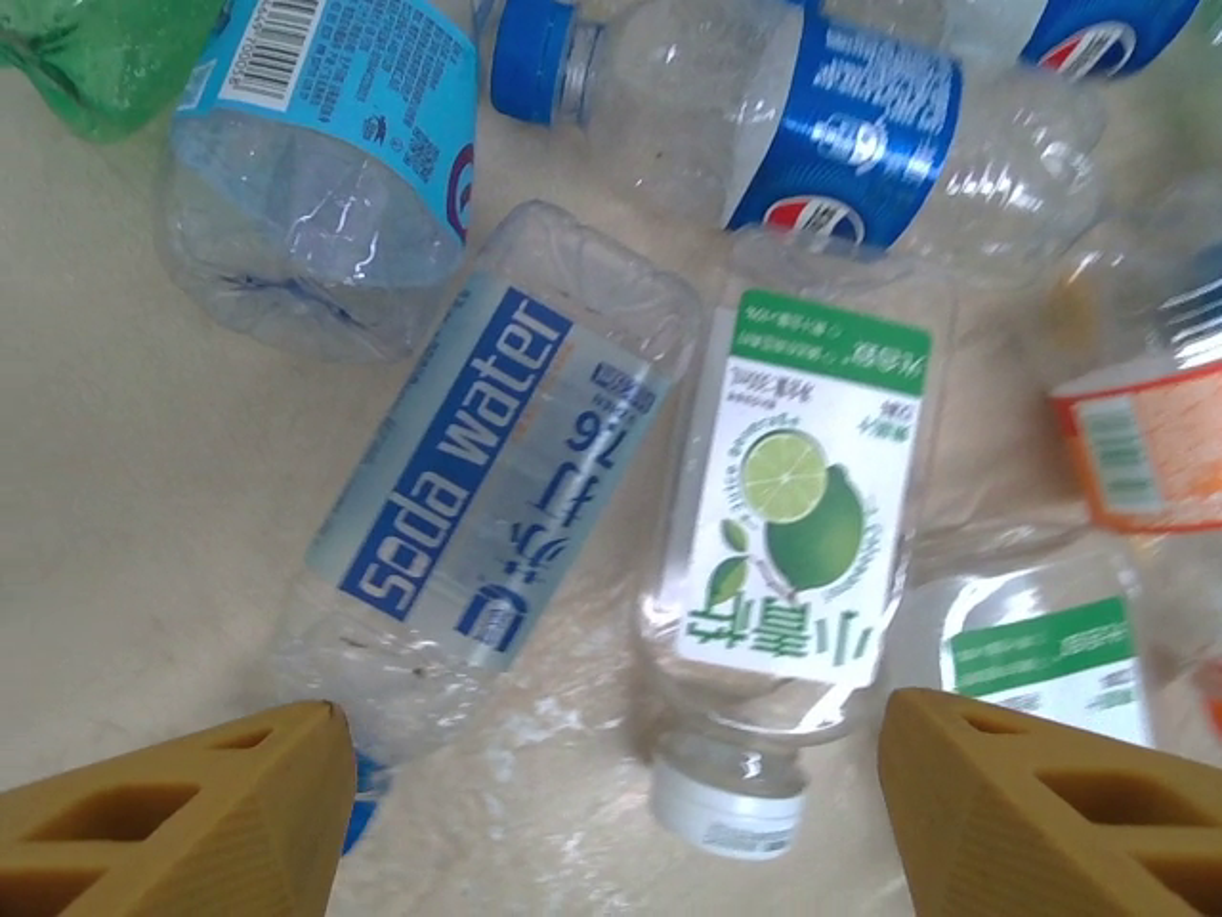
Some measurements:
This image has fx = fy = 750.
[INFO] the label seen at 499,457 real-world length: 2.9in
[INFO] true distance the green bottle seen at 107,62 to the barcode seen at 264,71: 2.0in
[INFO] closest to lens, the barcode seen at 264,71 or the green bottle: the barcode
[INFO] farthest of the label seen at 499,457 and the blue cap seen at 531,39: the blue cap
